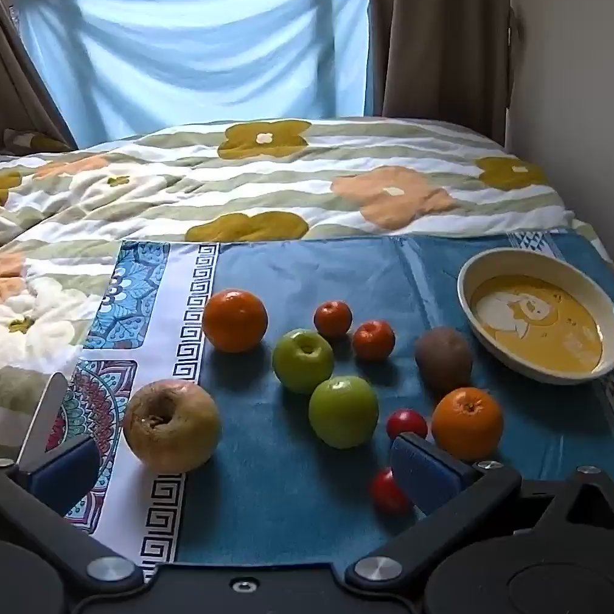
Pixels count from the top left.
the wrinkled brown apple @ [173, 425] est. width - 0.07m
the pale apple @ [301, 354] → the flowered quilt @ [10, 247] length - 0.95m
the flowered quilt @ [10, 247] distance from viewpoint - 1.03m
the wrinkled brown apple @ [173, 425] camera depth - 0.32m
